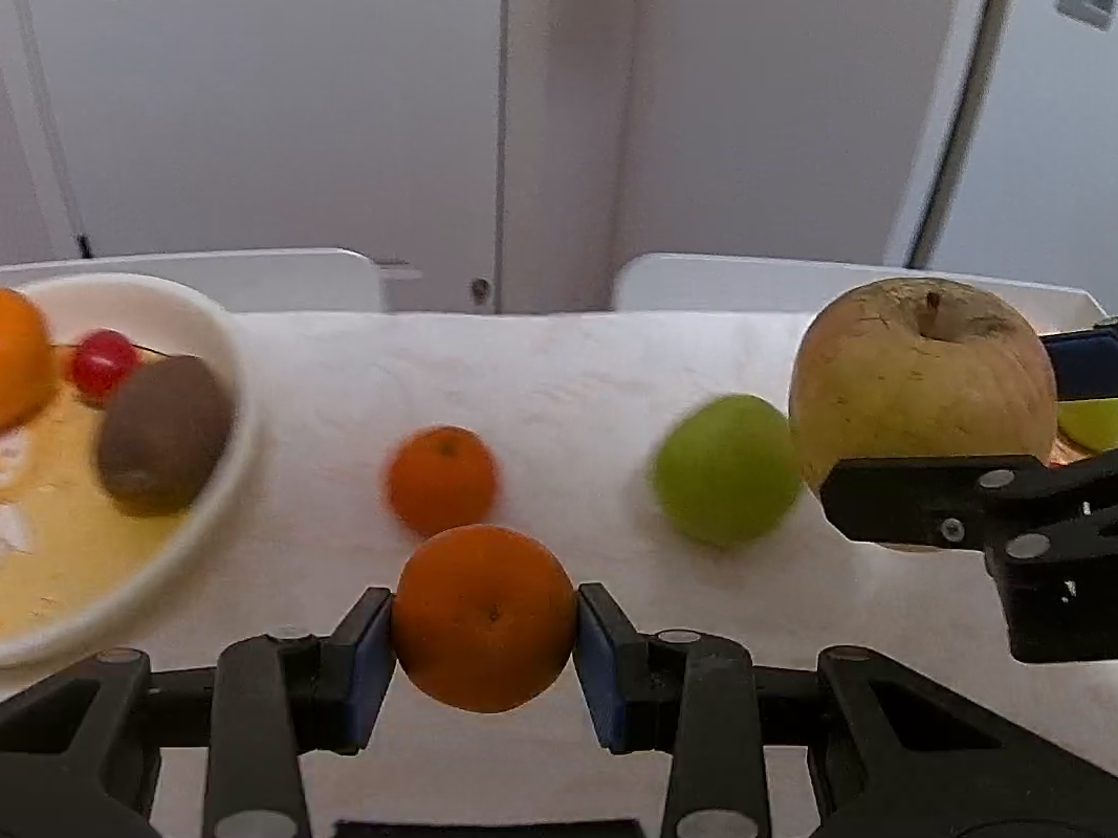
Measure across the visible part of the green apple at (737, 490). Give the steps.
Actual size ≈ 4.7 cm
Opposite edges: (697, 409), (760, 536)
Size in pixels = sqrt((760 - 697)^2 + (536 - 409)^2) = 142 px
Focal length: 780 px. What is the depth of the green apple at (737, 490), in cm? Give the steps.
Distance = focal length * actual size / size in pixels = 780 * 4.7 / 142 = 25.8 cm
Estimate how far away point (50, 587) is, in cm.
23.8
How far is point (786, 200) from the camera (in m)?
0.564
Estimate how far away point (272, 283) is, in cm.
33.6
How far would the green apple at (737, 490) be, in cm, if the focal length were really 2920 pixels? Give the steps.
Distance = focal length * actual size / size in pixels = 2920 * 4.7 / 142 = 96.6 cm
